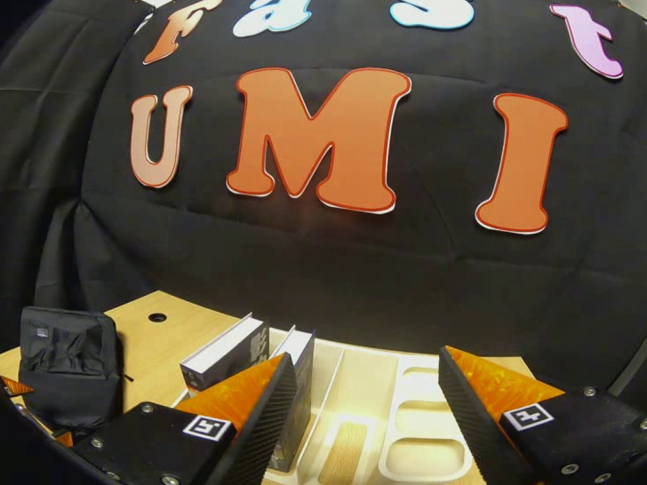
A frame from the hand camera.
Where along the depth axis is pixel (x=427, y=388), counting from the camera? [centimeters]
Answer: 29.5 centimeters from the camera.
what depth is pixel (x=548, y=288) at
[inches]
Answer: 18.0 inches or so.
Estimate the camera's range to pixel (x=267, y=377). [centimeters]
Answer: Around 12.6 centimeters.
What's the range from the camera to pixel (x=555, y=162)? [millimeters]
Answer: Roughly 377 millimeters.
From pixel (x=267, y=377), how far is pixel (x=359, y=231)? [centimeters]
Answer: The distance is about 44.5 centimeters.
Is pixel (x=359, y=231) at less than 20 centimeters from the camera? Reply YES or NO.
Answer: NO
